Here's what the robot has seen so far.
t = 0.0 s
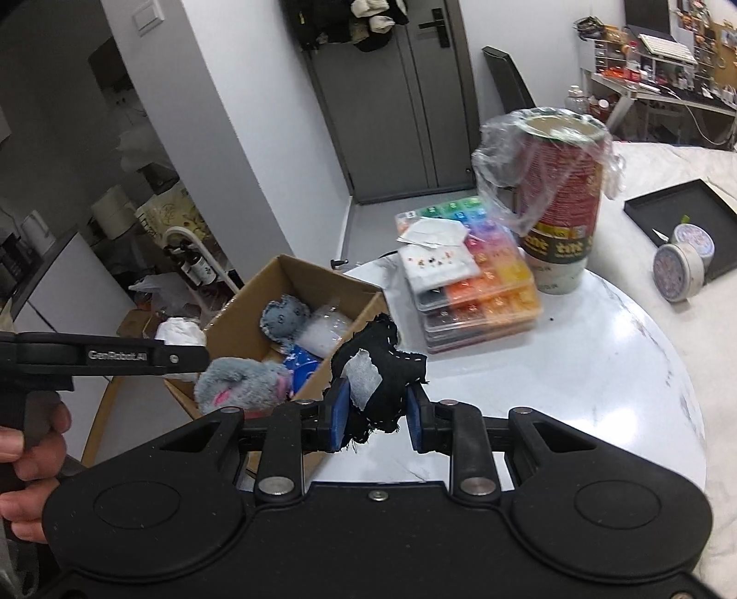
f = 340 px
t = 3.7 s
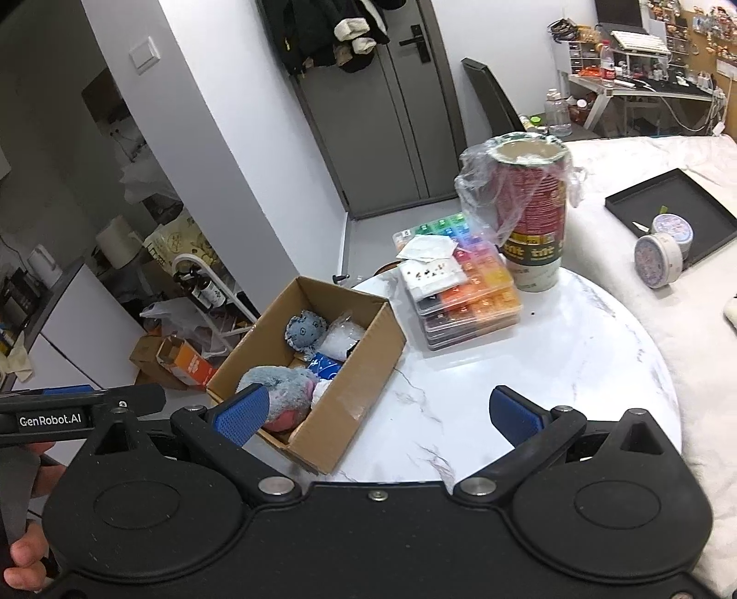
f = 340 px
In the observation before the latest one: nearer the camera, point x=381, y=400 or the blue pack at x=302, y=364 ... point x=381, y=400
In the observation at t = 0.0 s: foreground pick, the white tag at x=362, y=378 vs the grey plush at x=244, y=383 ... white tag
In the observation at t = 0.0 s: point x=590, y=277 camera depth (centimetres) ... 39.2
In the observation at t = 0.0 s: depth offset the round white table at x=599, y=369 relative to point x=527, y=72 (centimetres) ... -101.9
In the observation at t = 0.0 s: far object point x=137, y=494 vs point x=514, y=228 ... point x=514, y=228
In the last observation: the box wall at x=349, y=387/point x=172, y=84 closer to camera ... box wall at x=349, y=387
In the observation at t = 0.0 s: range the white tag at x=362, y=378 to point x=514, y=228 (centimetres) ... 25.8
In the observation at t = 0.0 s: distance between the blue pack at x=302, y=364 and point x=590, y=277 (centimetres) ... 37.8
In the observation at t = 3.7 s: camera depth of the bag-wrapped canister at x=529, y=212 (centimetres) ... 36.7
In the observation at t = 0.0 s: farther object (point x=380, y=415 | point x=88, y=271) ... point x=88, y=271
